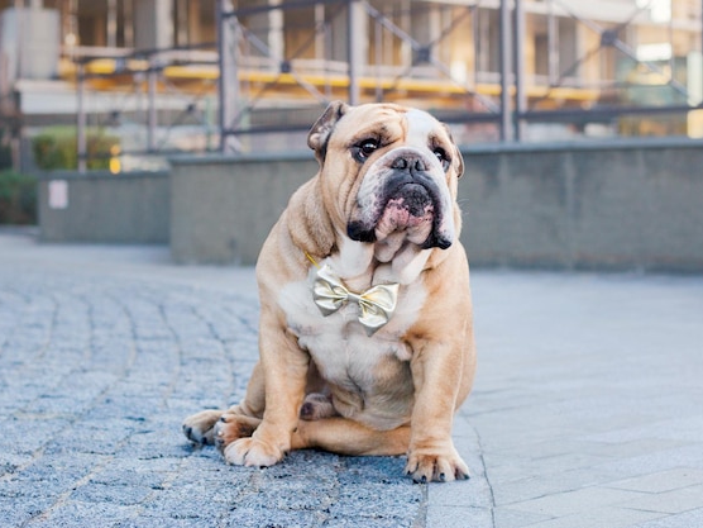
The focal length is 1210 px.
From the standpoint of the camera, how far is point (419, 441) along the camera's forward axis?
3.73 m

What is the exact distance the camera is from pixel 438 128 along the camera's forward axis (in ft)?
12.3

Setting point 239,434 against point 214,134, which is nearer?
point 239,434

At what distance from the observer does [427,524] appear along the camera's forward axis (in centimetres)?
324

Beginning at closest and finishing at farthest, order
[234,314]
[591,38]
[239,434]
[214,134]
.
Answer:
[239,434]
[234,314]
[214,134]
[591,38]

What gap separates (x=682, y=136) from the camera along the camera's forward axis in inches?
436

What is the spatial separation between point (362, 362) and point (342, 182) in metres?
0.58

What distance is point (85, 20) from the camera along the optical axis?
31486 millimetres

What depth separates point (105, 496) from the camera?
11.3 feet

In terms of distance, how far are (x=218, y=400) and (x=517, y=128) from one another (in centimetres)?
674

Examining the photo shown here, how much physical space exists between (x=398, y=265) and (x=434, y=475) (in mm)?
655

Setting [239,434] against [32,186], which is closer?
[239,434]

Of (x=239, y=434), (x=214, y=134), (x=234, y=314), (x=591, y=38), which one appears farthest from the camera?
(x=591, y=38)

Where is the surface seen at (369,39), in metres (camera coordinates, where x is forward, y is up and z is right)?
(32.38, 5.99, 0.49)

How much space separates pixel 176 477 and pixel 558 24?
88.3 ft

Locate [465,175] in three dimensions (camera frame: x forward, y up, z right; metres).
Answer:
(10.75, 0.79, 1.02)

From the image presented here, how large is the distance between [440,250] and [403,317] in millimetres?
257

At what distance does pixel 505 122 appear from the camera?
11.0m

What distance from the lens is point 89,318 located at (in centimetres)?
801

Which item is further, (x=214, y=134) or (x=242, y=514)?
(x=214, y=134)

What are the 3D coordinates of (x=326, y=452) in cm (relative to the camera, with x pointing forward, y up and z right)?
(406, -63, -8)

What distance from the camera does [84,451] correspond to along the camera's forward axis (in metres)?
4.06

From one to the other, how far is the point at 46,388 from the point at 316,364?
1.88 m
